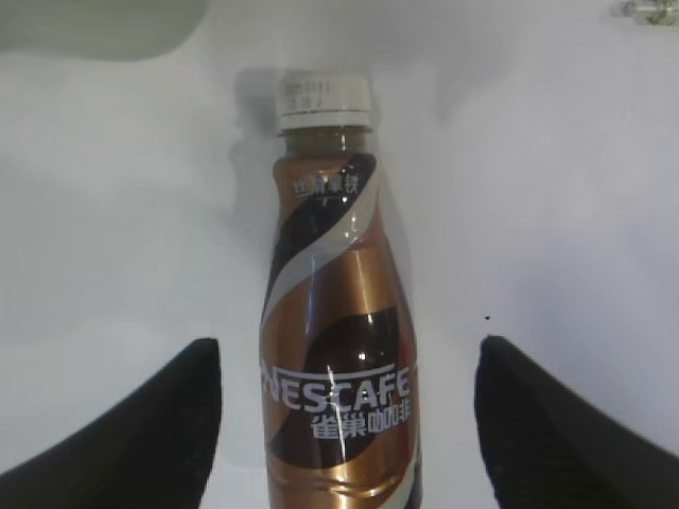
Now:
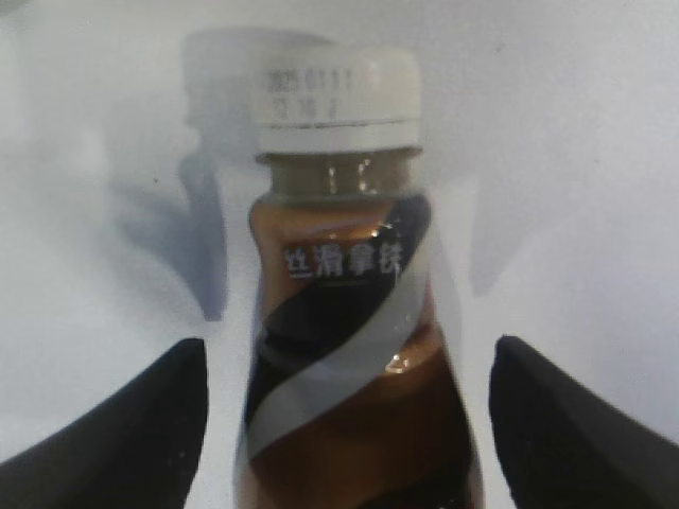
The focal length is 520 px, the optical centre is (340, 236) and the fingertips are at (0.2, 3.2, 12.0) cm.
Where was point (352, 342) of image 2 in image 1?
[330, 232]
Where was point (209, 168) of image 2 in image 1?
[248, 152]
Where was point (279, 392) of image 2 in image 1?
[287, 266]
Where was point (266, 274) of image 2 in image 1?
[282, 200]
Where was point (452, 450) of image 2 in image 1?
[390, 300]
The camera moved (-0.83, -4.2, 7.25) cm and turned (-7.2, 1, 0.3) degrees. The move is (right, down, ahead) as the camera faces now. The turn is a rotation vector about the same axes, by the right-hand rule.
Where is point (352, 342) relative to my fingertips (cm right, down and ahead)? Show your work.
Same point in image 1: (330, 232)
Lens distortion: small
Corrected for the turn = (330, 232) rotated by (7.2, -1, -0.3) degrees = (321, 166)
Shift in y = 166 - 342 = -176 px
Pixels from centre = 166 - 236 = -70 px
Depth = (focal length * move down - pixels from centre * move ahead) / shift = (520 * (-4.2) - (-70) * 7.25) / (-176) = (-2184 - (-507.5)) / (-176) = -1676.5 / (-176) = 9.5 cm
Right of the camera = (x - centre x) * depth / focal length = (352 - 340) * 9.5 / 520 = 0.2 cm
Down from the camera = (y - centre y) * depth / focal length = (342 - 236) * 9.5 / 520 = 1.9 cm
From the fingertips = (right, down, depth) - fingertips = (0.2, 1.9, 9.5) - (0.2, 3.2, 12.0) = (0.0, -1.3, -2.5) cm
Between the fingers? no
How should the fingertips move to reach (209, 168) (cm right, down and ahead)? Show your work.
Same point in image 1: (248, 152)
Lens distortion: small
Corrected for the turn = (248, 152) rotated by (7.2, -1, -0.3) degrees = (235, 83)
Shift in y = 83 - 168 = -85 px
Pixels from centre = 83 - 236 = -153 px
Depth = (focal length * move down - pixels from centre * move ahead) / shift = (520 * (-4.2) - (-153) * 7.25) / (-85) = (-2184 - (-1109.25)) / (-85) = -1074.75 / (-85) = 12.6 cm
Right of the camera = (x - centre x) * depth / focal length = (209 - 340) * 12.6 / 520 = -3.2 cm
Down from the camera = (y - centre y) * depth / focal length = (168 - 236) * 12.6 / 520 = -1.6 cm
From the fingertips = (right, down, depth) - fingertips = (-3.2, -1.6, 12.6) - (0.2, 3.2, 12.0) = (-3.4, -4.8, 0.6) cm
Between the fingers? no
